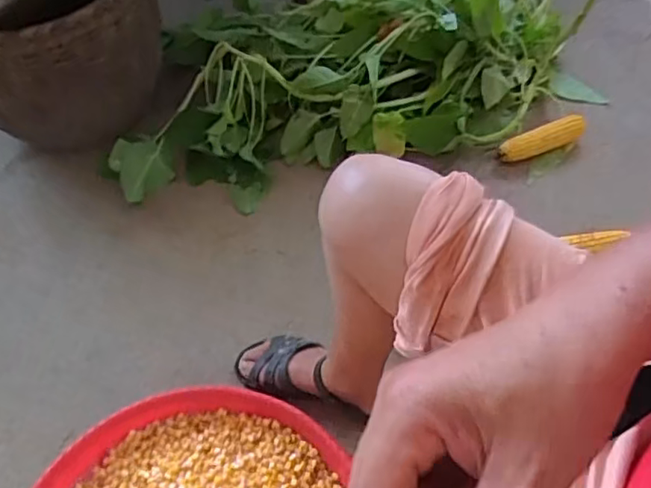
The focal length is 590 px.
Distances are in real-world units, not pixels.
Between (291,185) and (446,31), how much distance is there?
0.415 m

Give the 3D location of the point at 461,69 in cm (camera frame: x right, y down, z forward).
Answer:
(26.8, -34.5, 116.2)

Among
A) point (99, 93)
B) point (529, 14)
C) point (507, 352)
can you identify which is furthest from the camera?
point (529, 14)

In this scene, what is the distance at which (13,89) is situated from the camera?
38.08 inches

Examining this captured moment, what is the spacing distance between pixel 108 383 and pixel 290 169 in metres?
0.496

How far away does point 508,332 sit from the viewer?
22.3cm

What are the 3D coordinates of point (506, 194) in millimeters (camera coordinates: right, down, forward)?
(347, -95, 1126)

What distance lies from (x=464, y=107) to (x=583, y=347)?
1003 millimetres

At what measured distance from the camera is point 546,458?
197mm

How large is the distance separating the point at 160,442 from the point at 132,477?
56mm

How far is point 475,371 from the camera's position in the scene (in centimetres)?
21.0

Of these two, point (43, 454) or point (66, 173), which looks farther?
point (66, 173)

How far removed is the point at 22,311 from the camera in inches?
38.21

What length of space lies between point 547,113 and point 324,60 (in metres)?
0.456

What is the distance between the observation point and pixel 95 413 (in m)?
0.885

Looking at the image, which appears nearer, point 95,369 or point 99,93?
point 95,369

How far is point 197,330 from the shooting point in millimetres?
938

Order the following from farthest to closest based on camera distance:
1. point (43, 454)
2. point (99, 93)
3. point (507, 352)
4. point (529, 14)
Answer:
point (529, 14)
point (99, 93)
point (43, 454)
point (507, 352)

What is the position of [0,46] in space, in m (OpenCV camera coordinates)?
(-0.499, -0.303, 0.901)

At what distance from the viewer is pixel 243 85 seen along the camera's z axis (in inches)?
43.33

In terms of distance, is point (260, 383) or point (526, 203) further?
point (526, 203)

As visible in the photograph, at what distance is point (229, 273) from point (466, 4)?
0.698 metres

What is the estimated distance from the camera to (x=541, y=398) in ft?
0.655
